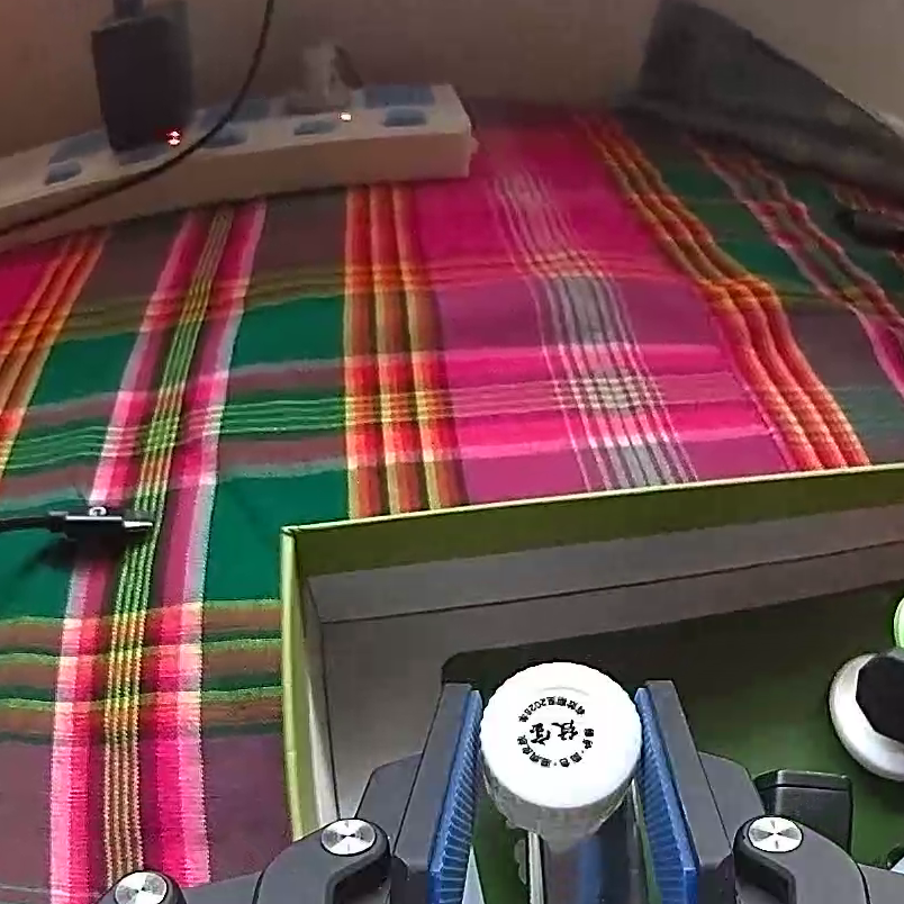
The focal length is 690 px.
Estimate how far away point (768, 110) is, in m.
0.35
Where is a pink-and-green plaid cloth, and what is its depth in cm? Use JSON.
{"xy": [631, 306], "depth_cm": 23.6}
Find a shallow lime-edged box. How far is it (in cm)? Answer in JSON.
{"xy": [387, 600], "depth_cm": 14.3}
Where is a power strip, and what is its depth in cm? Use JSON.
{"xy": [394, 133], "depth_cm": 26.5}
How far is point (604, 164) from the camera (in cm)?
32.0
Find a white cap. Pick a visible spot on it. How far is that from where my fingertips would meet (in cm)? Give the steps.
Where the fingertips would meet: pixel (550, 705), depth ≈ 13.1 cm
White cap: pixel (556, 732), depth ≈ 10.6 cm
Ahead = object depth − fingertip depth = 10.6 − 13.1 = -2.5 cm
Right of the fingertips ≈ 0.1 cm
Down from the fingertips ≈ -0.2 cm
Distance = √(ahead² + right² + down²) = √((-2.5)² + 0.1² + (-0.2)²) = 2.5 cm
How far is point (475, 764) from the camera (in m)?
0.10
